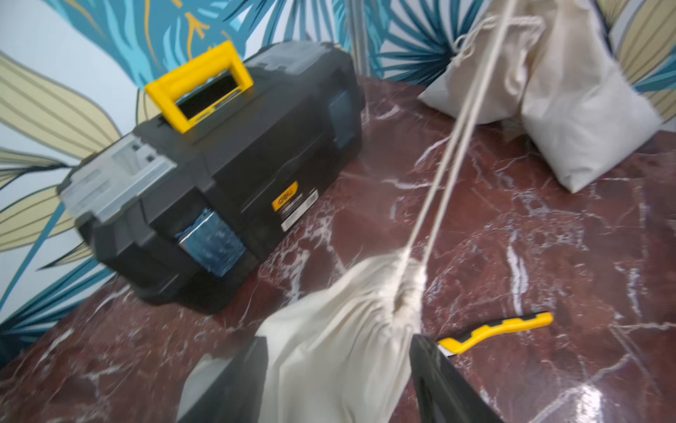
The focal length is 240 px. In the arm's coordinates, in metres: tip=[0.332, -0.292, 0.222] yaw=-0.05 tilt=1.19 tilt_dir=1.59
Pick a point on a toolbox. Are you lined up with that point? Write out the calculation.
Toolbox: pixel (186, 201)
Going straight down, the gripper lands at: (371, 397)
Offset right in the image ≈ -0.167 m
Offset up in the image ≈ 0.143 m
Image right, in the arm's axes = (cos(yaw), sin(yaw)) = (cos(-0.05), sin(-0.05)) = (0.999, -0.050)
Image up, in the arm's axes = (-sin(yaw), cos(yaw)) = (0.050, 0.999)
Move = offset right × image right + offset up × image up = -0.167 × (0.999, -0.050) + 0.143 × (0.050, 0.999) = (-0.160, 0.151) m
Goal = tip + move = (0.332, -0.292) + (-0.160, 0.151) = (0.172, -0.141) m
Distance to move = √((-0.160)² + 0.151²) = 0.220 m
Lined up (within 0.02 m)? 0.220 ≥ 0.02, so no
